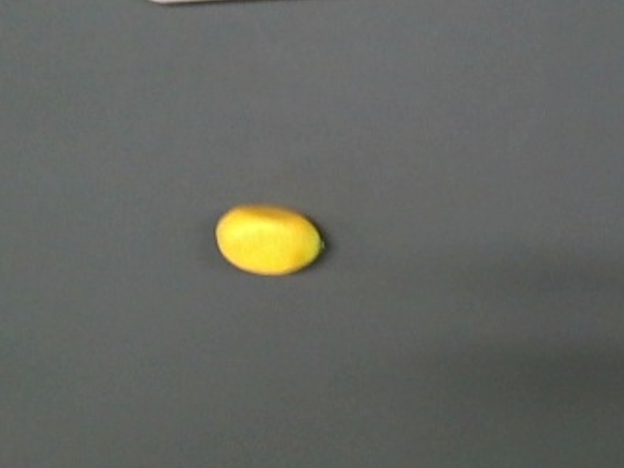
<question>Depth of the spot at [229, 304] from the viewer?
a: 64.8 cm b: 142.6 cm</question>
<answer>a</answer>
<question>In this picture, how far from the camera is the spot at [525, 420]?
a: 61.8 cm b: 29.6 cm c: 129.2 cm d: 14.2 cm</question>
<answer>a</answer>
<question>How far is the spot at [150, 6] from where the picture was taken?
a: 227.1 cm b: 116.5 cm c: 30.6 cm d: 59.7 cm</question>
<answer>d</answer>
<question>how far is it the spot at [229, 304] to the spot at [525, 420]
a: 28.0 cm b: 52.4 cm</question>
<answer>a</answer>
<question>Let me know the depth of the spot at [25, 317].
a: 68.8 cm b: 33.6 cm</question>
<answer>a</answer>
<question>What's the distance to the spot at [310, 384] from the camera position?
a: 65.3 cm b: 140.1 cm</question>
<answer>a</answer>
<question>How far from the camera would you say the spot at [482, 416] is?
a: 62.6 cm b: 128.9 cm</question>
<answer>a</answer>
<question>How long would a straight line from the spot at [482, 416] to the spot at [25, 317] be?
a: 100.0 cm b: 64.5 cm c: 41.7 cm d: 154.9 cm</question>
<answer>c</answer>
